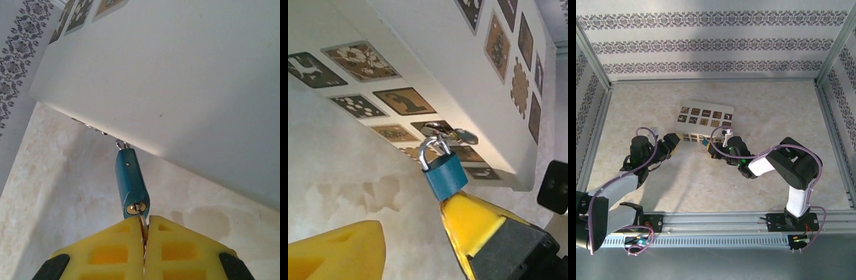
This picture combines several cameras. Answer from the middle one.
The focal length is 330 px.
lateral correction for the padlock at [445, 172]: left
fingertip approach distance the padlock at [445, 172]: 11 centimeters
